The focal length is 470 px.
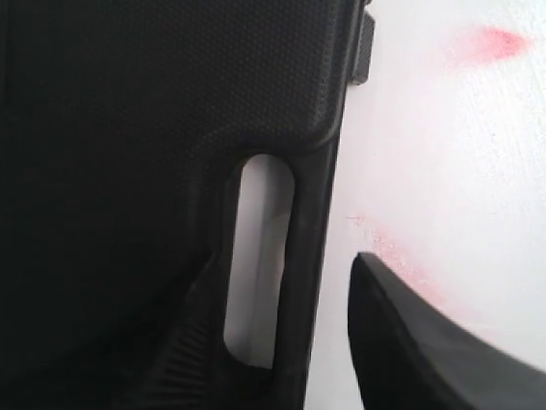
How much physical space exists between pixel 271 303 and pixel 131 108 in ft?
0.357

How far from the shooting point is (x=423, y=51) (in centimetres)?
19.3

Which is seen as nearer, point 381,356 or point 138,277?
point 381,356

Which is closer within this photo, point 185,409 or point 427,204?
point 185,409

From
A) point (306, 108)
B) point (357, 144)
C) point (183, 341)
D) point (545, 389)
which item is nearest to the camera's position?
point (545, 389)

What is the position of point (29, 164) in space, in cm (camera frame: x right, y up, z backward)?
(-8.1, 1.4, -15.9)

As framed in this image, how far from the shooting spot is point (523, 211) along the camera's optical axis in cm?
20.0

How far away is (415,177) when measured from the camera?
0.665ft

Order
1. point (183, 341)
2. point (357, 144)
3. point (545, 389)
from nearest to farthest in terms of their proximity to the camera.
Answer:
point (545, 389) < point (183, 341) < point (357, 144)

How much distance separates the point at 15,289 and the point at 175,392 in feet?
0.384

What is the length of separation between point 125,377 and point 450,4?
0.608 ft

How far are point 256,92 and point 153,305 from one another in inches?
3.17

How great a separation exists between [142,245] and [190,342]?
7.8cm

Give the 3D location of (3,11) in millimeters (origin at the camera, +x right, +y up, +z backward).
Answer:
(-86, 62, -150)

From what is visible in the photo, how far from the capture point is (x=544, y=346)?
0.684 feet

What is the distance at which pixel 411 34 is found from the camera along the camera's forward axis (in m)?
0.192

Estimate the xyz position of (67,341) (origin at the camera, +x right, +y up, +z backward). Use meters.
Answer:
(-0.071, -0.047, -0.170)

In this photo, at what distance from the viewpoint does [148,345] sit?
0.243ft

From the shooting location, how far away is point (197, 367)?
0.319ft

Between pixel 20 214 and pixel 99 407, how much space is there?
0.424 ft

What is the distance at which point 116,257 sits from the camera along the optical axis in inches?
6.39

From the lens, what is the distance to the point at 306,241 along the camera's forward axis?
16.1cm

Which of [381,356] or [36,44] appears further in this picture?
[36,44]
